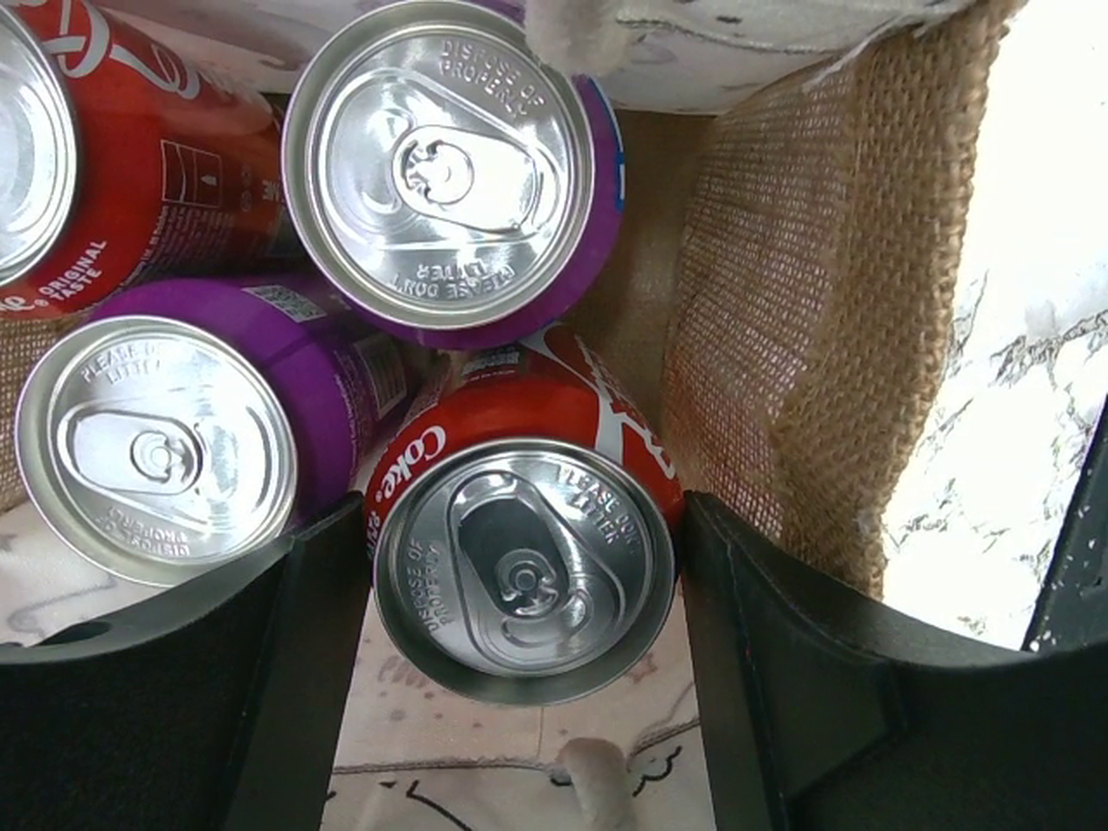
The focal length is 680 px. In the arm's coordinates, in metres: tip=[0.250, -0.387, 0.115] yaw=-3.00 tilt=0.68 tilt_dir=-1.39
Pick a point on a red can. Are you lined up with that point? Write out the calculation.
Red can: at (521, 598)
Spot straight below the gripper: (527, 508)
Gap right in the picture ~ 0.002 m
Gap up in the picture ~ -0.003 m
Picture right, in the arm's axes = (cos(yaw), sin(yaw)) = (cos(-3.00), sin(-3.00)) = (-0.990, -0.141)
Picture up, in the arm's axes = (-sin(yaw), cos(yaw)) = (0.141, -0.990)
Move = gap right * picture right + gap up * picture up = 0.002 * (-0.990, -0.141) + (-0.003) * (0.141, -0.990) = (-0.002, 0.003) m
Goal = tip + move = (0.250, -0.387) + (-0.002, 0.003) = (0.248, -0.384) m
Length of the move = sqrt((-0.002)**2 + 0.003**2) = 0.004 m
Lined up (within 0.02 m)? 0.004 < 0.02, so yes
